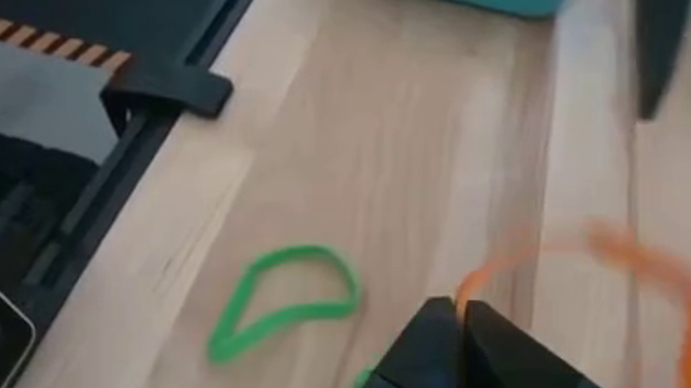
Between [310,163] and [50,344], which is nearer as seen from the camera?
[50,344]

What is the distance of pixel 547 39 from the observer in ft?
1.160

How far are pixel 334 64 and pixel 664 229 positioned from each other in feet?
0.624

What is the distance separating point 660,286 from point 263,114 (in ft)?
0.677

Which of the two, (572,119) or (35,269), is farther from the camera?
(572,119)

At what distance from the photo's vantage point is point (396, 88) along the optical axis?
0.321 meters

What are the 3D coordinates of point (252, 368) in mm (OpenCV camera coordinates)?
(-35, 66, 225)

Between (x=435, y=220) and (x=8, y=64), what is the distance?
143.7 centimetres

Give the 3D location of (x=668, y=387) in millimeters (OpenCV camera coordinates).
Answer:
(131, 78, 225)

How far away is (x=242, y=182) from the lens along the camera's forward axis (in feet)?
0.911

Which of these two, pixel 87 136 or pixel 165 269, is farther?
pixel 87 136

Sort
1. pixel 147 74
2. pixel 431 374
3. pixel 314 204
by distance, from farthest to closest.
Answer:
pixel 147 74 → pixel 314 204 → pixel 431 374

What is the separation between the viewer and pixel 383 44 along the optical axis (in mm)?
342

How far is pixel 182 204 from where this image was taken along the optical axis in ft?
0.883

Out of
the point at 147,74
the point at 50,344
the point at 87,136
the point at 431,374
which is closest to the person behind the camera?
the point at 431,374

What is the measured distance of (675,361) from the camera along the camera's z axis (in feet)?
0.759

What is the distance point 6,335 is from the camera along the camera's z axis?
20.6cm

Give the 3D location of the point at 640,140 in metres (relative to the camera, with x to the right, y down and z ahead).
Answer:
(0.160, -0.029, 0.308)

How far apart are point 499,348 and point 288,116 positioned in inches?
9.33

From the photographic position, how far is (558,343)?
0.771ft

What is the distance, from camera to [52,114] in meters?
1.339

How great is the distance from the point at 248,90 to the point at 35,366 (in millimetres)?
160

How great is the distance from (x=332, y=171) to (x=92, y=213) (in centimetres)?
10.6
